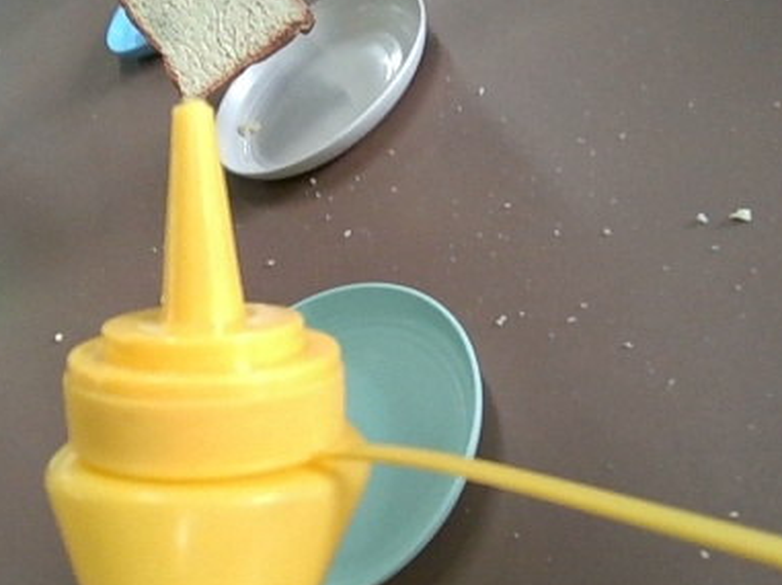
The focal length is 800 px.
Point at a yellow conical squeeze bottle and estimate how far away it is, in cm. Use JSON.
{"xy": [200, 497], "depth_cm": 9.3}
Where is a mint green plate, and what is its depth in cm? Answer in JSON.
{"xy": [411, 362], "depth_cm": 44.0}
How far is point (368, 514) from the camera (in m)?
0.412
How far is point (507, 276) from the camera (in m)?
0.442
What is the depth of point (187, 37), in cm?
48.8
